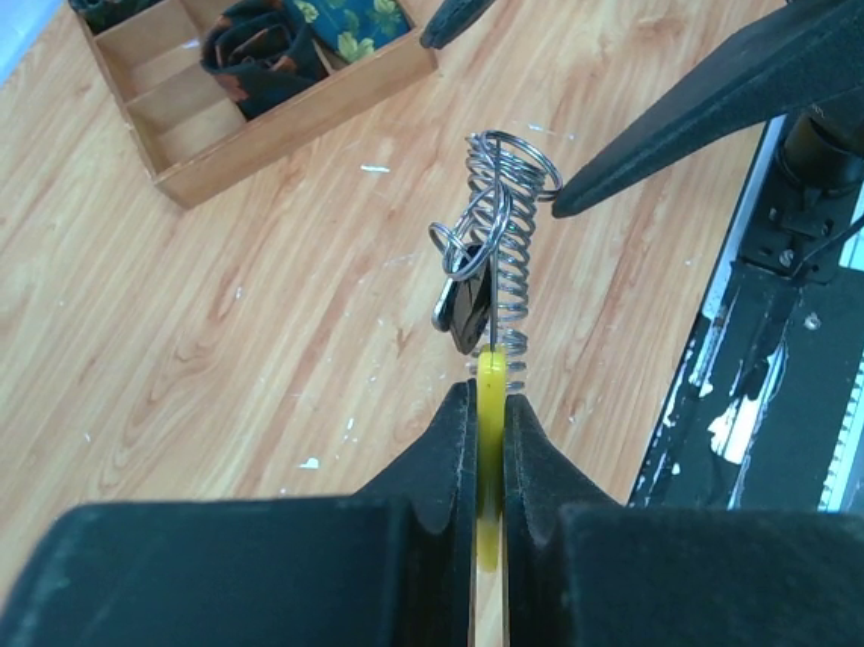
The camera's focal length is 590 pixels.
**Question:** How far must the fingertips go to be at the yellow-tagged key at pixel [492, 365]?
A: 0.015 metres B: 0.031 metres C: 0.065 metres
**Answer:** B

